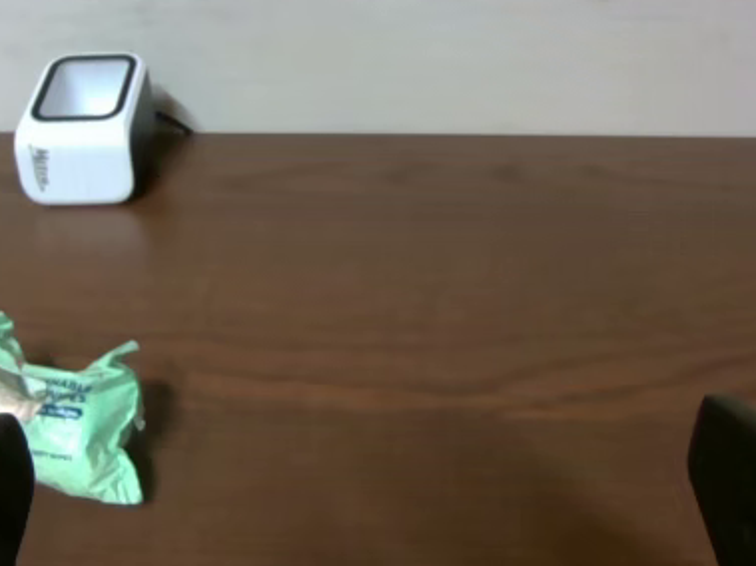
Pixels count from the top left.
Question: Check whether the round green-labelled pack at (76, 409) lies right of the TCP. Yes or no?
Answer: No.

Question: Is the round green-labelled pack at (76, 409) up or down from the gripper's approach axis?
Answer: Down.

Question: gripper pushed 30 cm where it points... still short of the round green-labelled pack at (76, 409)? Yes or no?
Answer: No.

